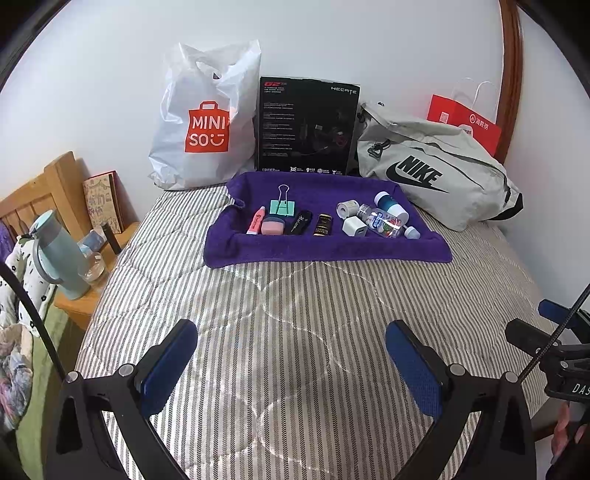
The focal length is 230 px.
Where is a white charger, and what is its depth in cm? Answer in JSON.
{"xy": [355, 226], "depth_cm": 33.8}
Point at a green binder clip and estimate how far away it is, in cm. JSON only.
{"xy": [282, 207], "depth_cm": 38.3}
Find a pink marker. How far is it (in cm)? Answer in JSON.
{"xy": [255, 222], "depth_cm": 35.1}
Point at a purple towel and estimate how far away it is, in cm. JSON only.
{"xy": [325, 251], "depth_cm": 31.0}
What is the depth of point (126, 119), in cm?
43.1
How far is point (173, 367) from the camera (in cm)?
7.8
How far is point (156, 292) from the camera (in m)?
0.27
